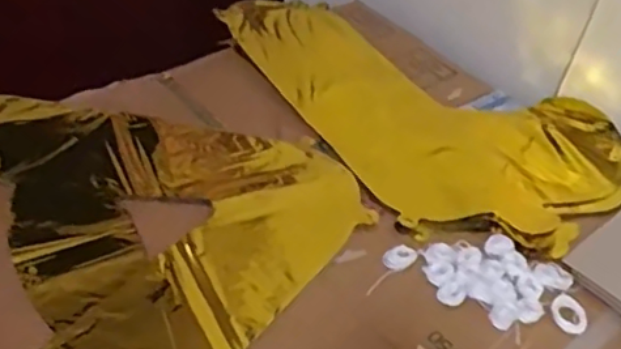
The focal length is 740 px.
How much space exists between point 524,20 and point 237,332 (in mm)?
472

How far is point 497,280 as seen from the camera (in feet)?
1.95

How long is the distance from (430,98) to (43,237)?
0.40 m

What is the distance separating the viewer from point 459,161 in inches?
27.20

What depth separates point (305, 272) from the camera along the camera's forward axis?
580mm

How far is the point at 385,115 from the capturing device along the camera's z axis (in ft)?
2.40

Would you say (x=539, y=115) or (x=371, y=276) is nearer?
(x=371, y=276)

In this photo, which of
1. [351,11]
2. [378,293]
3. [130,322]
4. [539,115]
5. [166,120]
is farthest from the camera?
[351,11]

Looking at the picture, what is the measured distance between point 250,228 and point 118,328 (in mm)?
140

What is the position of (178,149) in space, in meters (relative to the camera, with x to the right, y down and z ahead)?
(-0.117, -0.022, 0.650)

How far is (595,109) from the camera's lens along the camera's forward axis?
73.6 cm

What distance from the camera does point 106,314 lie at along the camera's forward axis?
527 mm

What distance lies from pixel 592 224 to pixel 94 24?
755mm

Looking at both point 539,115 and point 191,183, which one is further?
point 539,115

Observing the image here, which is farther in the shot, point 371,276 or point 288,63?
point 288,63

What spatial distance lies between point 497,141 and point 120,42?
0.63 metres

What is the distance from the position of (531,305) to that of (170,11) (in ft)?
2.48

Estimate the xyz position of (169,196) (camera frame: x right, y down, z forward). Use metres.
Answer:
(-0.119, 0.019, 0.615)

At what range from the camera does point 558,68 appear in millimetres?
754

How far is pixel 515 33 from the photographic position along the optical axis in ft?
2.67

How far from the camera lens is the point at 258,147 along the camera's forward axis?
2.218 feet

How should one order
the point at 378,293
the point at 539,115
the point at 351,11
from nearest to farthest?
the point at 378,293 → the point at 539,115 → the point at 351,11

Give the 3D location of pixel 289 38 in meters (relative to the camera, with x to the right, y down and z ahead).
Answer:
(-0.024, -0.151, 0.826)
